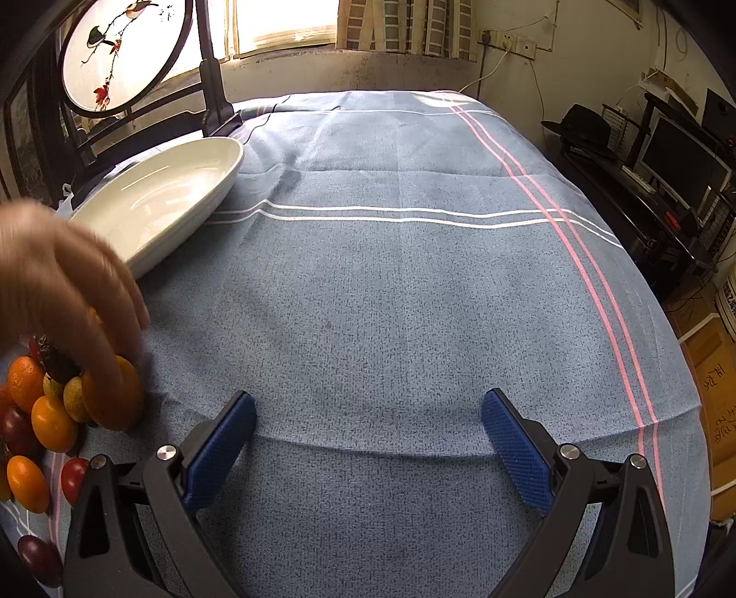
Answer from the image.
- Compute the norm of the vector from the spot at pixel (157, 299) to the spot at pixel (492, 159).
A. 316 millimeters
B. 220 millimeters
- A
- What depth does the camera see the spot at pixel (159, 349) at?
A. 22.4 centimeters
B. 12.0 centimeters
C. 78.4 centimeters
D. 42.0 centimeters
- B
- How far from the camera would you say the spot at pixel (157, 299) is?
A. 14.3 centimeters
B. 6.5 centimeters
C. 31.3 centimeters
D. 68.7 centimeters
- A
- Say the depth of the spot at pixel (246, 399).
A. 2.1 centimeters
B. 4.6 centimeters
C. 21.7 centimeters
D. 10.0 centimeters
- D
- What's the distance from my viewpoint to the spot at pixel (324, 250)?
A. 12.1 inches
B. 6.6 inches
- B
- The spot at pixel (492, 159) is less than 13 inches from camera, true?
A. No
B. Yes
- B
